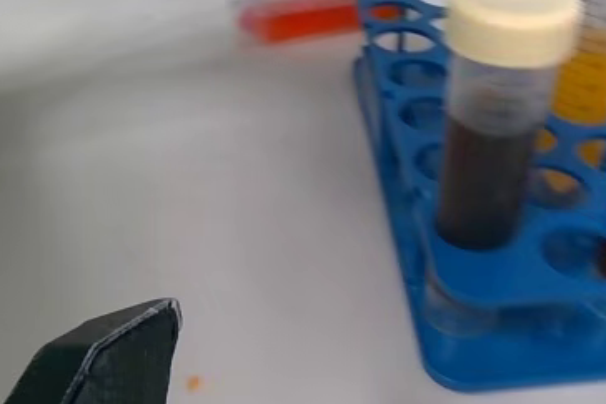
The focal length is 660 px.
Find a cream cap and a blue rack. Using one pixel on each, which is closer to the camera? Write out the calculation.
Cream cap: at (508, 22), depth: about 15.7 cm
Blue rack: at (508, 335), depth: about 22.8 cm
Depths: 15.7 < 22.8
Closer to the camera: cream cap
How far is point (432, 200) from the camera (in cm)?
21.9
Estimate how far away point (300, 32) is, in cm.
40.9
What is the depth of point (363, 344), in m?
0.238
